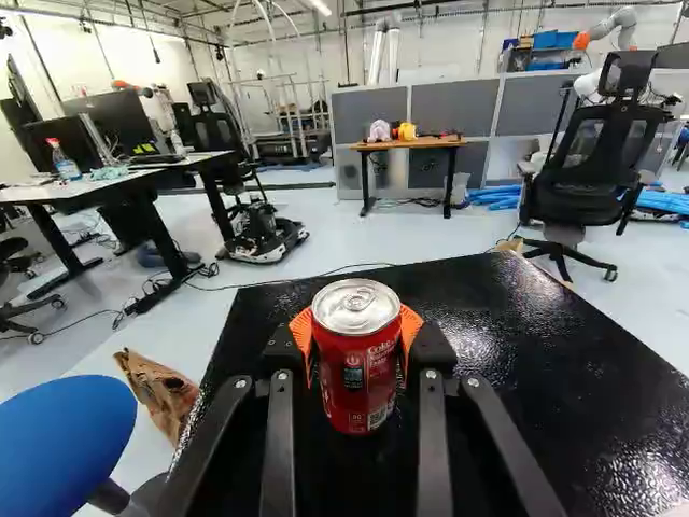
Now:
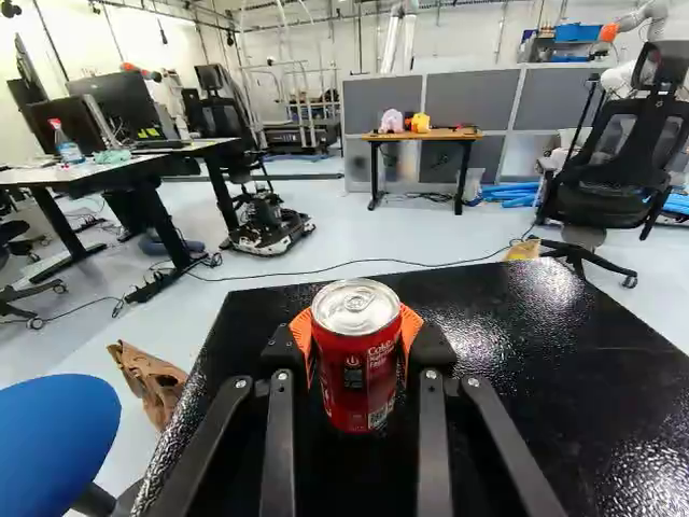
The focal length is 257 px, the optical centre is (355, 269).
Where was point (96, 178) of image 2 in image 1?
[95, 194]
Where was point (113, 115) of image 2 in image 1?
[109, 132]
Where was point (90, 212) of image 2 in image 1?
[86, 227]
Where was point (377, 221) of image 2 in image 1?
[369, 227]
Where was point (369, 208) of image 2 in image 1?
[361, 214]
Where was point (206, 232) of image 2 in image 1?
[202, 242]
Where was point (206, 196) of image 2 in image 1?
[201, 208]
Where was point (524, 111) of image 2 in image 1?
[505, 118]
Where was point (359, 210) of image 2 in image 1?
[351, 217]
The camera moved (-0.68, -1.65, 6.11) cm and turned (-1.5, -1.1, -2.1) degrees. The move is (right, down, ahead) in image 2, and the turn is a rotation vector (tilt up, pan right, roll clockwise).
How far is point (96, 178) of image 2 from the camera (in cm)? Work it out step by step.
Same point in image 1: (95, 194)
Lens distortion: too large to triangulate
Depth ≈ 114.0 cm
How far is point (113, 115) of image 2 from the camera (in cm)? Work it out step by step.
Same point in image 1: (109, 132)
Lens distortion: too large to triangulate
Depth ≈ 153.2 cm
